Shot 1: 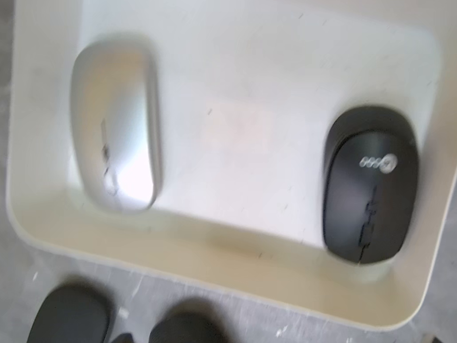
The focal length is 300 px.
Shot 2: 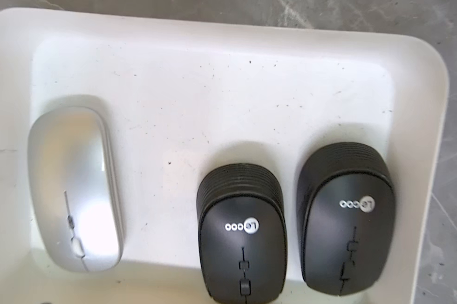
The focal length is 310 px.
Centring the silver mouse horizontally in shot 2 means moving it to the right.
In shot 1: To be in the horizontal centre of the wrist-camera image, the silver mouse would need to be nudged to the right.
